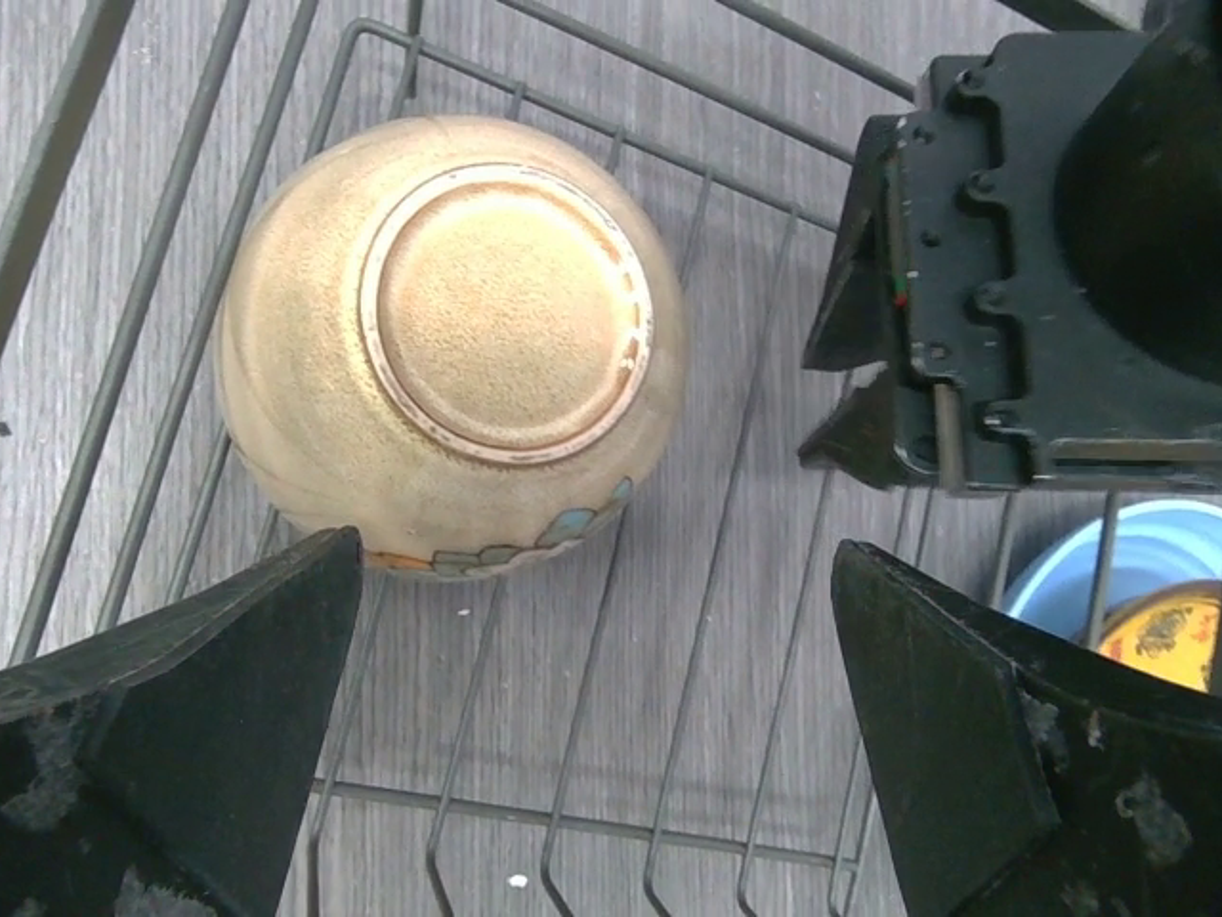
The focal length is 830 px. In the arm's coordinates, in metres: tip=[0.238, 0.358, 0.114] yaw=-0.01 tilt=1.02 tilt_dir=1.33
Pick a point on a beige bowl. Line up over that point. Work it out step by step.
Beige bowl: pixel (451, 335)
Spot straight below the gripper: (548, 552)
Gap right in the image ≈ -0.024 m
Gap up in the image ≈ 0.041 m
Image right, in the arm's axes = (cos(yaw), sin(yaw)) = (cos(-0.01), sin(-0.01)) = (1.000, -0.010)
Image up, in the arm's axes = (-sin(yaw), cos(yaw)) = (0.010, 1.000)
Move = gap right × image right + gap up × image up = -0.024 × (1.000, -0.010) + 0.041 × (0.010, 1.000) = (-0.024, 0.041) m
New position = tip + move = (0.238, 0.358) + (-0.024, 0.041) = (0.214, 0.399) m
Length of the move = √((-0.024)² + 0.041²) = 0.048 m
Lined up before moving (within 0.02 m)? 0.048 ≥ 0.02, so no
